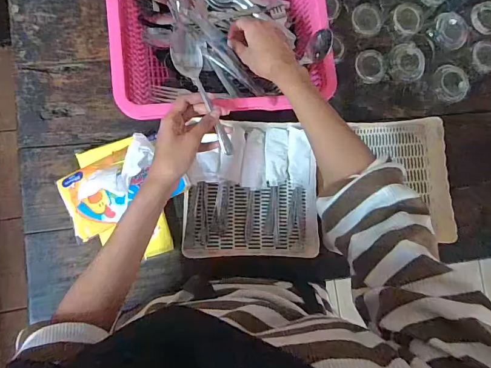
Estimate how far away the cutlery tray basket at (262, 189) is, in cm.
58.4
